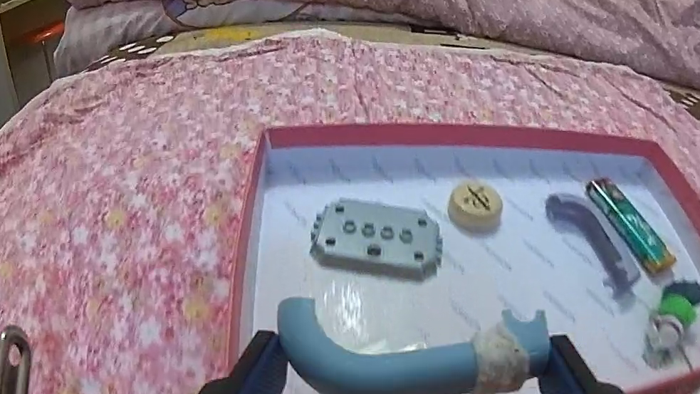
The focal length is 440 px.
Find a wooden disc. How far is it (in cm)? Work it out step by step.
Position in the image: (476, 206)
Opposite edges: (448, 202), (502, 211)
Size in the image = √((502 − 448)² + (211 − 202)²) = 55 px
Physical size ≈ 3.1 cm
Depth = focal length × physical size / size in the image = 440 × 3.1 / 55 = 24.8 cm
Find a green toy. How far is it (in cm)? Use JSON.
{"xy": [677, 309], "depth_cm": 20.1}
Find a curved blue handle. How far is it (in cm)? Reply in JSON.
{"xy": [385, 366], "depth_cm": 10.2}
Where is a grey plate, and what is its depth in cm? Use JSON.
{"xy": [378, 241], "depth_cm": 22.5}
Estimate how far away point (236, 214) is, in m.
0.233
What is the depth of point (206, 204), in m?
0.233
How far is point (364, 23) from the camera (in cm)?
66.9
